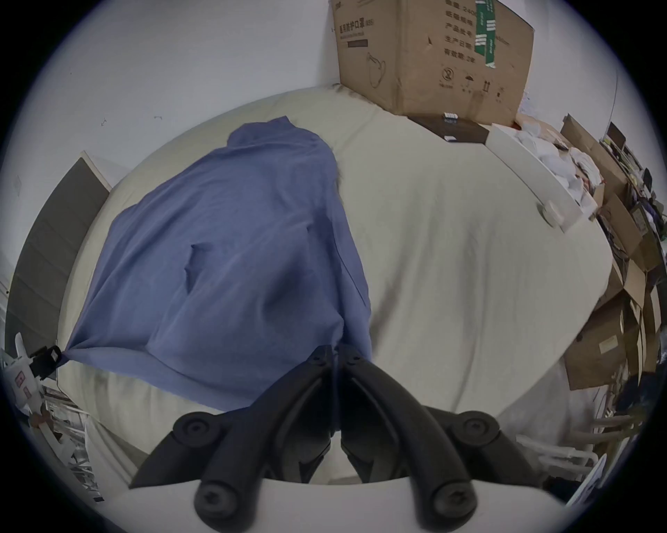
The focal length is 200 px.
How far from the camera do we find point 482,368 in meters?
0.132

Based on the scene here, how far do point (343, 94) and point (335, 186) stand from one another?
23.53 inches

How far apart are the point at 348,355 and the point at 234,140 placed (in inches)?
18.21

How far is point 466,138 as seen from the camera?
0.327m

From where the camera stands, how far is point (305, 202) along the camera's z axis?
22.8 cm

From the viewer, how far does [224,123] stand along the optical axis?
52.7 cm

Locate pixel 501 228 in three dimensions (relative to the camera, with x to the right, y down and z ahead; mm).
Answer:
(230, -53, 203)

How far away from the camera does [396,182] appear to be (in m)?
0.253

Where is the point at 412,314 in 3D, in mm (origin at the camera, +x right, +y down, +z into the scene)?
(72, 43, 166)

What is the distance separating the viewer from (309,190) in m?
0.238

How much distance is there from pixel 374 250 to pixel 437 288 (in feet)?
0.247

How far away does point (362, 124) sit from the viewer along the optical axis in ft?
1.197

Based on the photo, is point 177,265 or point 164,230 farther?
point 164,230

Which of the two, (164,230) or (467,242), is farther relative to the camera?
(164,230)

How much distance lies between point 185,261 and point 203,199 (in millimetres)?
123

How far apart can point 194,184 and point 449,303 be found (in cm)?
43.9

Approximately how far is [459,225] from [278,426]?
0.258 meters

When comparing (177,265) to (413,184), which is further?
(413,184)

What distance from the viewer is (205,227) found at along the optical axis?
0.235 m

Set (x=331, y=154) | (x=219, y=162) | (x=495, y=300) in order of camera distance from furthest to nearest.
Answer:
(x=219, y=162) > (x=331, y=154) > (x=495, y=300)

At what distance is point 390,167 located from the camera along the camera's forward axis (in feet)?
0.894

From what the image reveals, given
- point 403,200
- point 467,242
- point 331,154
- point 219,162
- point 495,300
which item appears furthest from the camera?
point 219,162

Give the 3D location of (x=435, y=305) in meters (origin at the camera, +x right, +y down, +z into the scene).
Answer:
(0.096, 0.036, 0.167)
